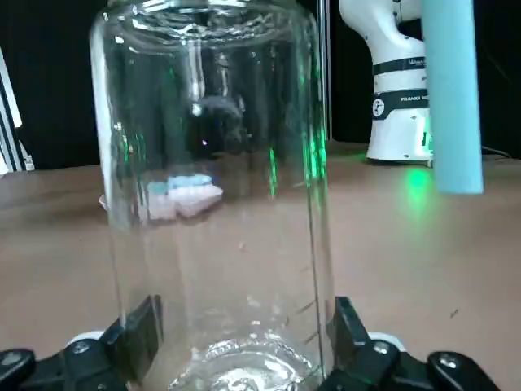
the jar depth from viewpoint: 94 mm
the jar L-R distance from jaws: 6 mm to the left
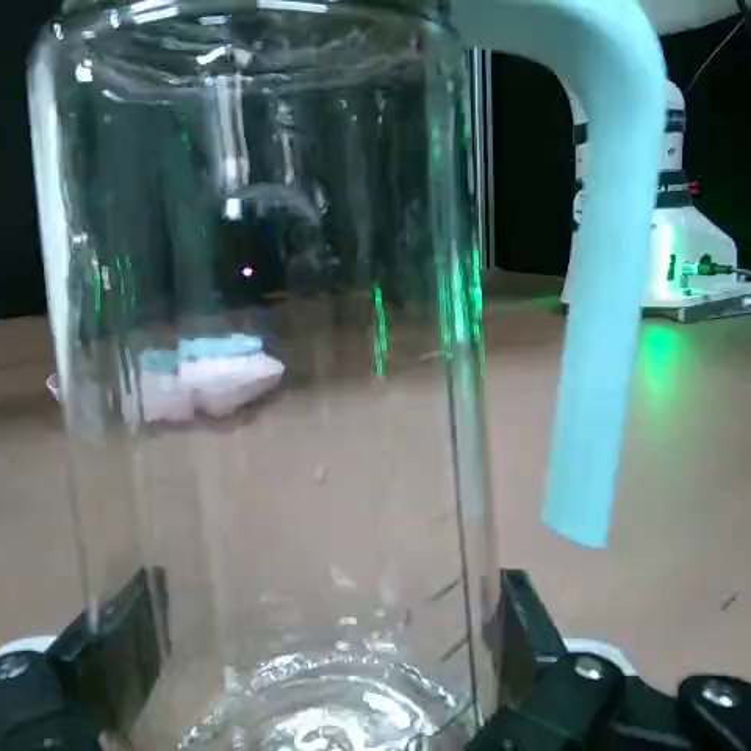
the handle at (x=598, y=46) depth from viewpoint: 103 mm
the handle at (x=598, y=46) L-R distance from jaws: 50 mm to the right
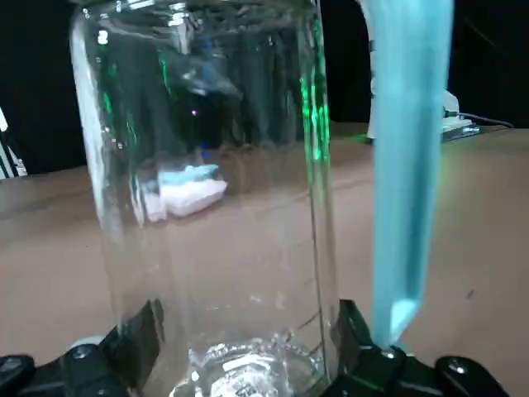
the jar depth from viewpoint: 99 mm
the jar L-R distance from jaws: 10 mm to the left
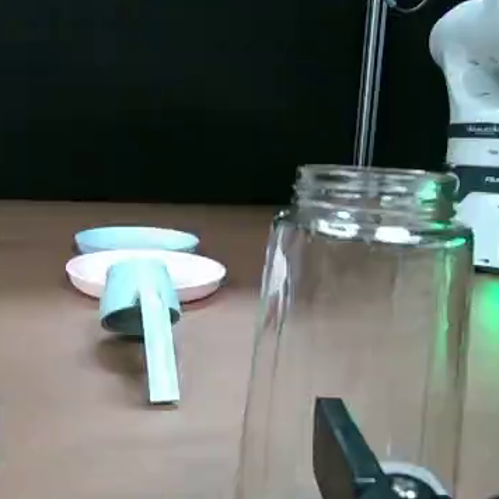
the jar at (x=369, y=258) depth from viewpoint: 171 mm
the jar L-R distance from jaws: 66 mm to the right
